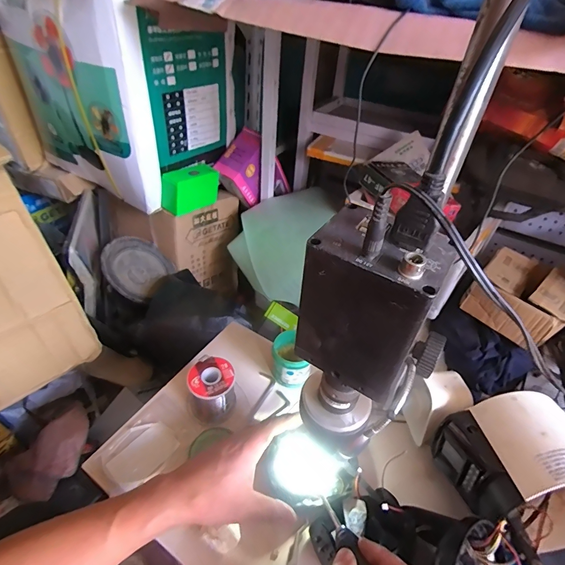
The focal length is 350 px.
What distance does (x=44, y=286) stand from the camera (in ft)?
2.26

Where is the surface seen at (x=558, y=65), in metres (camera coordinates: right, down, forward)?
(0.320, -0.252, 0.404)

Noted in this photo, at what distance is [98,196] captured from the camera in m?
1.07

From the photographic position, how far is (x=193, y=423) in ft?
1.56

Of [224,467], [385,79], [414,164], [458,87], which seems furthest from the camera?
[385,79]

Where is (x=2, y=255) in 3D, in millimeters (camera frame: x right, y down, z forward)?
(-530, -52, 659)

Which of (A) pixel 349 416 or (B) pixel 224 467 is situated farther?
(B) pixel 224 467

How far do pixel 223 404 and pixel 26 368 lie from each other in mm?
429

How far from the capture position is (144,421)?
478 millimetres

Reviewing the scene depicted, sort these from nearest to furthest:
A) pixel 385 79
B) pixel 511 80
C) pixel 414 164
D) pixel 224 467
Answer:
1. pixel 224 467
2. pixel 511 80
3. pixel 414 164
4. pixel 385 79

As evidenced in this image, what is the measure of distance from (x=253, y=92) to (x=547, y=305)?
0.94 meters

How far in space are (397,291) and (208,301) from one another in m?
0.77

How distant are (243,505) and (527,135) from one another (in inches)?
36.23

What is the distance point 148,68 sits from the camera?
724mm

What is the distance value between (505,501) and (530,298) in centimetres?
59.7

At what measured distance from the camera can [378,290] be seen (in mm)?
164

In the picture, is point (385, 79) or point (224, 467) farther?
point (385, 79)

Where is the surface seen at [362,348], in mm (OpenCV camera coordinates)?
(45, 37, 195)

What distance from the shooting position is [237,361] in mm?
580

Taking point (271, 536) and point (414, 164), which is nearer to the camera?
point (271, 536)

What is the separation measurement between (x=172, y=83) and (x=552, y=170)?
89.8 centimetres

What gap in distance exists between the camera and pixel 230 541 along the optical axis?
372 millimetres

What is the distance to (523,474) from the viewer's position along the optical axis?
329 mm
